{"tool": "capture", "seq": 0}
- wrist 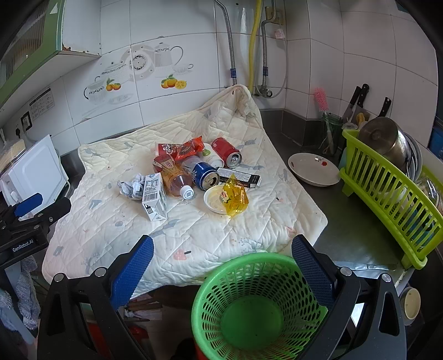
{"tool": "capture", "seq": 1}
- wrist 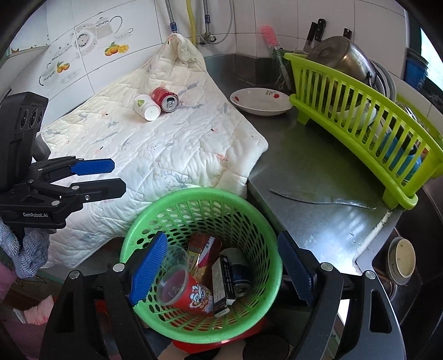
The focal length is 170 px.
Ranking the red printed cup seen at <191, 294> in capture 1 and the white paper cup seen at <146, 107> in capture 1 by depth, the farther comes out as the white paper cup.
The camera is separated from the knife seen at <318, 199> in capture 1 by 25.2 cm.
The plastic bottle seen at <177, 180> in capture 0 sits 41.1 cm from the camera.
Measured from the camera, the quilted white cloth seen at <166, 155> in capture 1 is 33.0 cm away.
